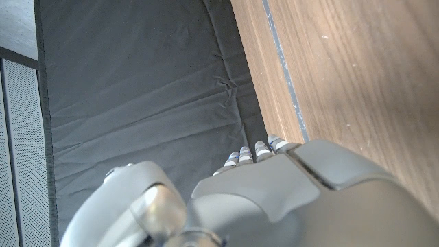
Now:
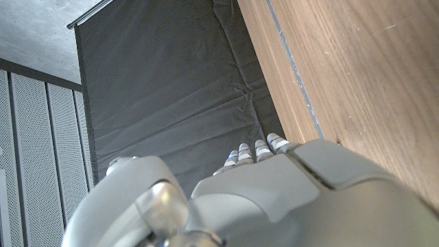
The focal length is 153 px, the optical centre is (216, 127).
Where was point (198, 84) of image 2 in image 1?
[177, 74]
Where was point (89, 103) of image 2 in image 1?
[47, 86]
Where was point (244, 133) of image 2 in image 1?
[225, 132]
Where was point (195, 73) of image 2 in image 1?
[174, 60]
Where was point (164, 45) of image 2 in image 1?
[141, 26]
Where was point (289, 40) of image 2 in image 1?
[278, 24]
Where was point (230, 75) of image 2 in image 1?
[214, 67]
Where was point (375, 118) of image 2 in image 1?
[388, 131]
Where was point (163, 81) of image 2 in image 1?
[137, 67]
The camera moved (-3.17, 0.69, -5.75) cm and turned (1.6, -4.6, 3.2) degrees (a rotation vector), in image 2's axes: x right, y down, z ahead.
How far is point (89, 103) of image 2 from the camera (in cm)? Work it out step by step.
In image 1: (47, 86)
Lens distortion: small
Without the rotation = (47, 86) rotated by (-1.6, 4.6, -3.2) degrees = (71, 102)
Shift in x = 71 - 89 = -18 px
Pixels from centre = 71 - 216 = -145 px
Depth = (focal length × move right - pixels from centre × move ahead) / shift = (153 × (-3.17) - (-145) × (-5.75)) / (-18) = (-485.01 - 833.75) / (-18) = -1318.76 / (-18) = 73.3 cm
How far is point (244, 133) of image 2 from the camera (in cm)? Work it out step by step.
In image 1: (225, 132)
Lens distortion: small
Without the rotation = (225, 132) rotated by (-1.6, 4.6, -3.2) degrees = (238, 135)
Shift in x = 238 - 244 = -6 px, too small to triangulate
Depth ≈ 56.5 cm
